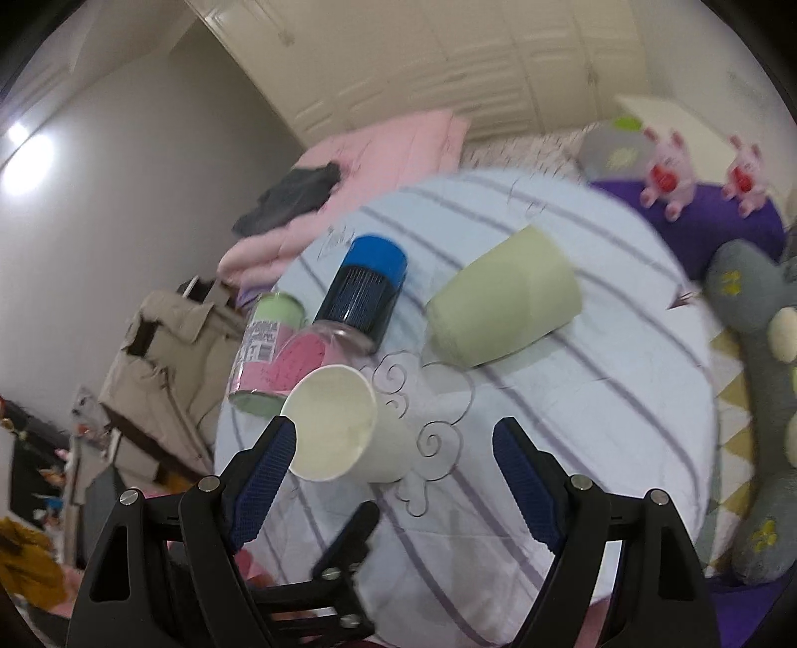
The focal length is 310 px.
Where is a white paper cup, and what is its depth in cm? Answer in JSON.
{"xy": [369, 448], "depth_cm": 16.1}
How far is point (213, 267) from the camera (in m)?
2.221
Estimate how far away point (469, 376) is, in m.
0.237
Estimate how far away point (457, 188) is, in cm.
37.9
